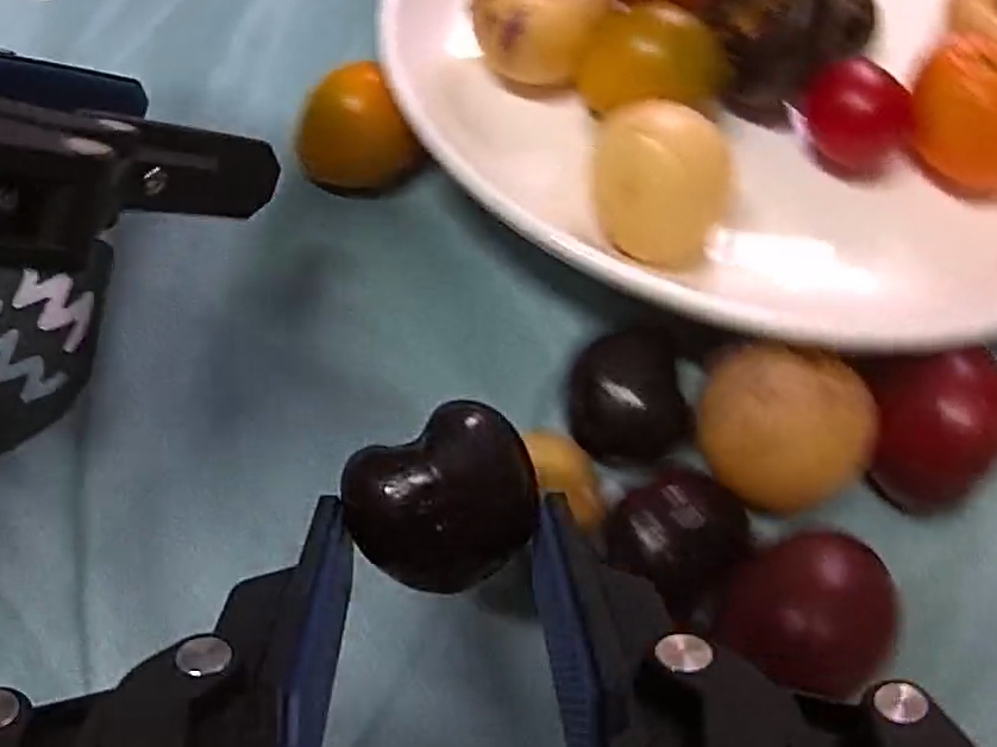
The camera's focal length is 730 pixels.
To swap the tan fruit located at (789, 421) and the dark heart-shaped fruit located at (439, 508), which way should someone at the camera slide the tan fruit located at (789, 421), left or right?
=> left
Suppose someone rolled the tan fruit located at (789, 421) directly at the dark heart-shaped fruit located at (439, 508). Would it head toward the left or right of the photo?
=> left
Suppose a fan blew on the white plate located at (895, 261) from the side that faces the centre of the picture. Which way would it get pushed, left or right?
=> right
